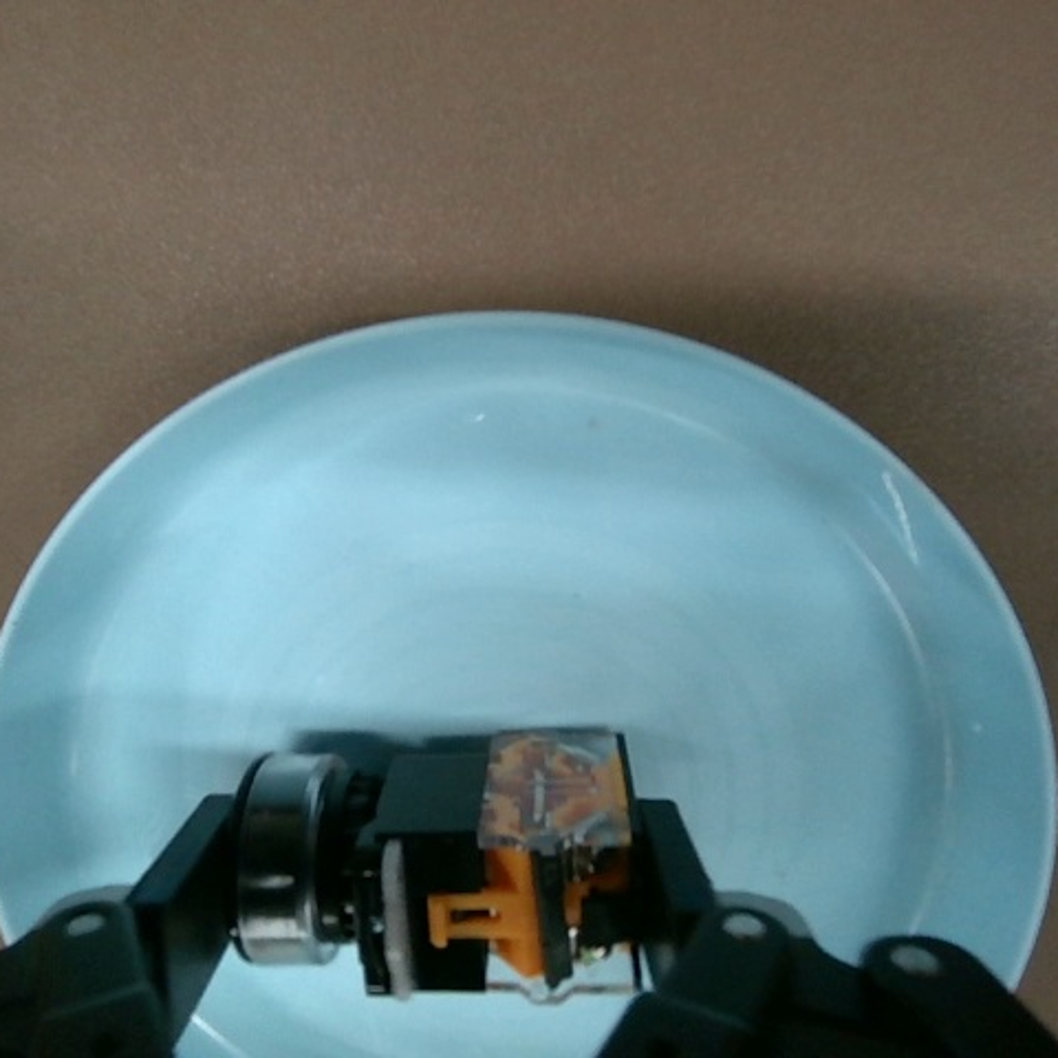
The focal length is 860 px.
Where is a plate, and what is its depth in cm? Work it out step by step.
Pixel: (477, 523)
Edge pixels: (12, 612), (1029, 659)
Size in the image = sqrt((1029 - 12)^2 + (659 - 612)^2) = 1018 px
True size: about 16.6 cm
Depth = focal length * true size / size in the image = 860 * 16.6 / 1018 = 14.0 cm
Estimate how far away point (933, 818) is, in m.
0.154
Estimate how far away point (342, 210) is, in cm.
14.2
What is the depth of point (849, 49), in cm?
13.3
